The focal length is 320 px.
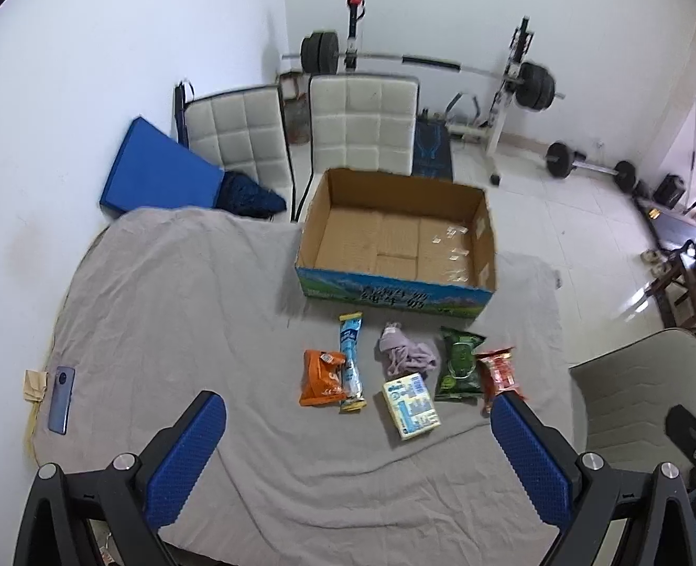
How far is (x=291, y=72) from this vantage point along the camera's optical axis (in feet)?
5.841

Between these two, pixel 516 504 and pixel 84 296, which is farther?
pixel 84 296

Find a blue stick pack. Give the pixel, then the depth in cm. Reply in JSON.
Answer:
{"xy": [351, 361], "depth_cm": 52.5}

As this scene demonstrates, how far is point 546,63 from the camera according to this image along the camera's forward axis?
1529 millimetres

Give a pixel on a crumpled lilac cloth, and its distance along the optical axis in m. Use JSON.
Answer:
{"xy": [408, 354], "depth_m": 0.507}

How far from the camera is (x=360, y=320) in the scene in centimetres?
58.0

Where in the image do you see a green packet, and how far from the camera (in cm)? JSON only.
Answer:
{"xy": [456, 363], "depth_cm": 50.3}

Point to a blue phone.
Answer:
[62, 398]

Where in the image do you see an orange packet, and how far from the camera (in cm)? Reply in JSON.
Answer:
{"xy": [321, 378], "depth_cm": 49.3}

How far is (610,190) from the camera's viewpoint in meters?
1.981

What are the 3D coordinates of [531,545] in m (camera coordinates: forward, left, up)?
(0.346, -0.315, -0.451)

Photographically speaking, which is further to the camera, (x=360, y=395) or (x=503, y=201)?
(x=503, y=201)

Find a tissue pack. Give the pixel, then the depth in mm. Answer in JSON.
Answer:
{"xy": [412, 405], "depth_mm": 462}

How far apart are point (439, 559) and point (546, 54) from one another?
8.573 ft

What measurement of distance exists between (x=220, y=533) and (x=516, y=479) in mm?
507

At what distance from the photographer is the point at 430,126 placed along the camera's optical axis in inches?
73.79

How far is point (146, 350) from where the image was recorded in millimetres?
546

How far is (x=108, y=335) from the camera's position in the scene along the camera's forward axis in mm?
555

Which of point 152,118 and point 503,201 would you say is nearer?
point 152,118

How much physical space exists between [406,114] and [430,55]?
1168mm

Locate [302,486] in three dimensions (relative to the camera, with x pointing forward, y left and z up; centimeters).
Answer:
(42.9, 7.4, -31.7)

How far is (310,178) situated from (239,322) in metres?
0.913

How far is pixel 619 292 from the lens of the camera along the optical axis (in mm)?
1451
